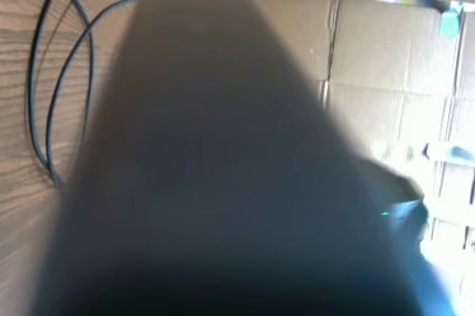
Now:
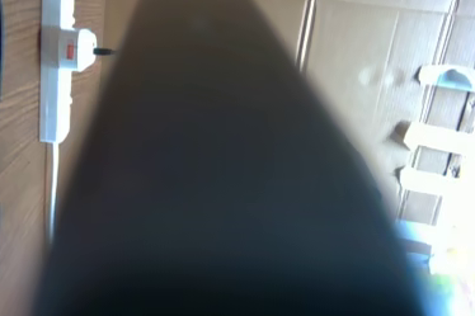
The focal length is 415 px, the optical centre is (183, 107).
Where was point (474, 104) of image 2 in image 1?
out of view
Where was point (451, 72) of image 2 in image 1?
[456, 149]
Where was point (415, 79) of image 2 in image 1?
[424, 154]
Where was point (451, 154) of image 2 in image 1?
[467, 227]
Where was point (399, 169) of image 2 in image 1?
[419, 241]
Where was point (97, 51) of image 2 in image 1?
hidden
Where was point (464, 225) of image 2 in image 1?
out of view
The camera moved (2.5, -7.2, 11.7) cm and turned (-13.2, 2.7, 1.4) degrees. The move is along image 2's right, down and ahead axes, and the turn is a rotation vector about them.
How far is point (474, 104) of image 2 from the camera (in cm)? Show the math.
Match in image 1: out of view, so can't triangulate
Estimated depth ≈ 95.1 cm
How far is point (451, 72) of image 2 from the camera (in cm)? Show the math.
Match in image 1: (456, 149)
Lens distortion: small
With the camera's turn undone = (456, 149) rotated by (13.2, -2.7, -1.4) degrees = (430, 47)
Shift in y = 47 - 72 = -25 px
Pixels from centre = 47 - 107 = -60 px
Depth = (focal length · move down - pixels from centre · move ahead) / shift = (415 · (-7.2) - (-60) · 11.7) / (-25) = (-2988 - (-702)) / (-25) = -2286 / (-25) = 91.4 cm
